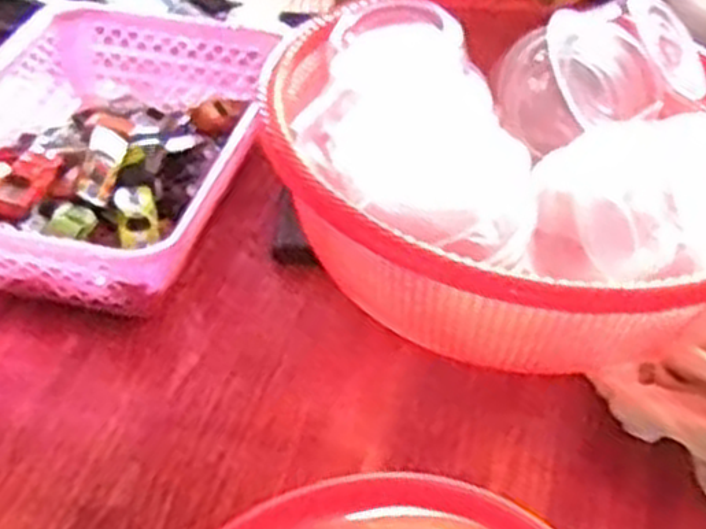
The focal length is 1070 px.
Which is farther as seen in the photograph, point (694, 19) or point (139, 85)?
point (139, 85)

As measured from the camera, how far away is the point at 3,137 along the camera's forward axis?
0.806 metres

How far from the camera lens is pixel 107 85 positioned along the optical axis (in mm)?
906

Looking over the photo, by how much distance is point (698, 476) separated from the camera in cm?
60.5

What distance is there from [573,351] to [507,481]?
3.69 inches

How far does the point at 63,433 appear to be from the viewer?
0.628m

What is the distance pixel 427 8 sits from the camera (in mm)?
712

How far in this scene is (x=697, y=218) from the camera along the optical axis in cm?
65.0

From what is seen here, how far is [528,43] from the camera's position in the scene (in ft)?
2.460

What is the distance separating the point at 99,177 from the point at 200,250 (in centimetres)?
8.7

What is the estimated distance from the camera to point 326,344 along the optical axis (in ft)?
2.269

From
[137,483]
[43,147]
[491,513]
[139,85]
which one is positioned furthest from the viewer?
[139,85]

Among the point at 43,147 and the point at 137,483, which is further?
the point at 43,147

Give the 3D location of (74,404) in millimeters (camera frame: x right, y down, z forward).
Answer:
(-167, 84, 646)

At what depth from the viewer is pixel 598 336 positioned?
0.653m

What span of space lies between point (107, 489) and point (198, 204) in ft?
0.614

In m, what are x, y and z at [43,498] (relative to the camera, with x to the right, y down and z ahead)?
(-0.171, 0.129, 0.593)

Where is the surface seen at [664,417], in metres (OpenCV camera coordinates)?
(0.180, 0.088, 0.612)

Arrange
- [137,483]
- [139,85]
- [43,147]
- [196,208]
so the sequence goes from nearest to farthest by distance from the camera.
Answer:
[137,483]
[196,208]
[43,147]
[139,85]

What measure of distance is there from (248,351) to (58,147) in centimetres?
23.8

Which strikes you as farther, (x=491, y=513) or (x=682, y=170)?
(x=682, y=170)

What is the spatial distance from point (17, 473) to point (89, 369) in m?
0.086

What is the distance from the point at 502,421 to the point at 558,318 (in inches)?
2.83
